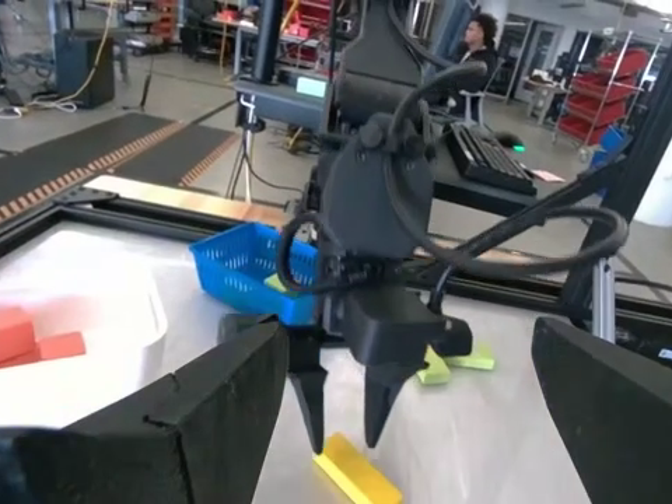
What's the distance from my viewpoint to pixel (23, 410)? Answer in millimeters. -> 320 millimeters.
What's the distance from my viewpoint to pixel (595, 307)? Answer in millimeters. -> 575 millimeters.
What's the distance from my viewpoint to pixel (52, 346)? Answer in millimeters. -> 388 millimeters.
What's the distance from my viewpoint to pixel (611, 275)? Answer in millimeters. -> 573 millimeters.
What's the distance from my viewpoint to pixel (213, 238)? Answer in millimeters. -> 546 millimeters.
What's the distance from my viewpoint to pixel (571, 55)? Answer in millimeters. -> 4229 millimeters.
